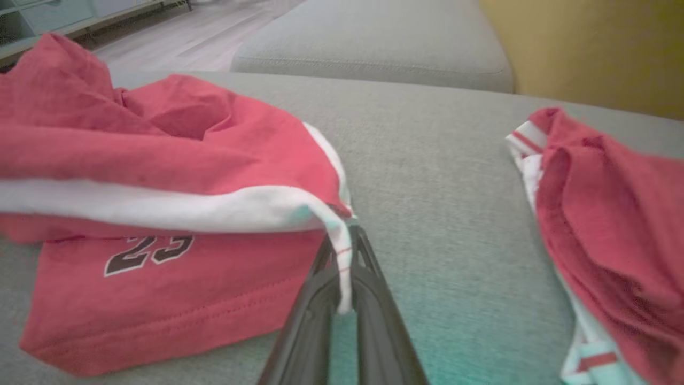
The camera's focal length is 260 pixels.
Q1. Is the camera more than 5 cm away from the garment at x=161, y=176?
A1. Yes.

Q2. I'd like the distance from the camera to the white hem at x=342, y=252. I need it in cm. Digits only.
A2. 8.6

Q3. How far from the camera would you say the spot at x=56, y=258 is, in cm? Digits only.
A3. 11.5

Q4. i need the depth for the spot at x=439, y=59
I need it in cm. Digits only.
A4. 44.4

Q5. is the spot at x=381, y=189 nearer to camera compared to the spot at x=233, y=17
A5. Yes.

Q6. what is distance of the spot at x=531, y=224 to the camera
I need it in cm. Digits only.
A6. 14.4

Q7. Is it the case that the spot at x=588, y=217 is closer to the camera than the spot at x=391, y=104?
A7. Yes.

